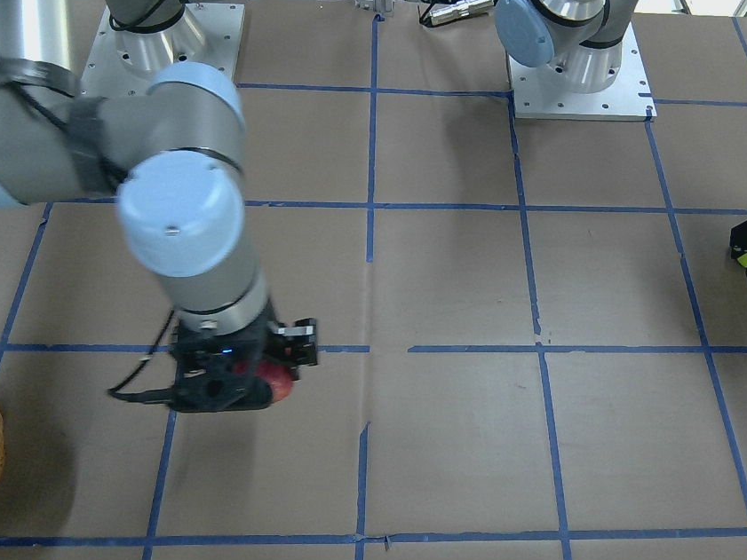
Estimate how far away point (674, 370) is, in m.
0.859
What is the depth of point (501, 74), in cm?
112.3
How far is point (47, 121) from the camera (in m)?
0.461
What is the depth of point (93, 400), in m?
0.800
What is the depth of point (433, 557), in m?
0.725
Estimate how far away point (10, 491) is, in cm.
73.9
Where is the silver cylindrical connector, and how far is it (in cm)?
(476, 6), 118.6 cm
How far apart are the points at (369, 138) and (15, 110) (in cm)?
61.8
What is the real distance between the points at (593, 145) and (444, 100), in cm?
26.8
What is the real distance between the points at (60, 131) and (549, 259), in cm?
67.5
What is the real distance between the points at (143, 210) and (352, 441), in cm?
48.3
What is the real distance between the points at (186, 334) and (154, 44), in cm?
69.0
